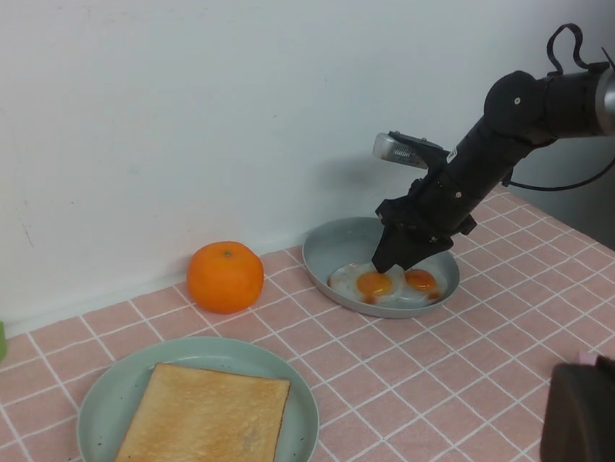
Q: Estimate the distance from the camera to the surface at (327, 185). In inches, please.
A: about 31.3 inches
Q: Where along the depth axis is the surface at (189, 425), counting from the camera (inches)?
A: about 19.9 inches
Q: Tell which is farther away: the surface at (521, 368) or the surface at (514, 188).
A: the surface at (514, 188)
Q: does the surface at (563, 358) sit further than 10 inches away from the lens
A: yes
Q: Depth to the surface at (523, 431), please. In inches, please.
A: about 24.0 inches
